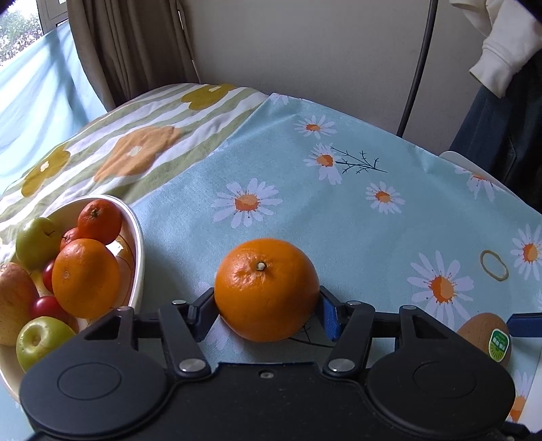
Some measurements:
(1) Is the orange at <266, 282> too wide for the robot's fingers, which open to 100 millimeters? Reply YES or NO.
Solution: NO
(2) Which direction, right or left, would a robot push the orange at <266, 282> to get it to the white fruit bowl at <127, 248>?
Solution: left
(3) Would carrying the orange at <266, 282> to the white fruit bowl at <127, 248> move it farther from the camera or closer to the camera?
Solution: farther
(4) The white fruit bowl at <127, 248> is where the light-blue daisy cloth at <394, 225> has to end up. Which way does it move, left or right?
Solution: left
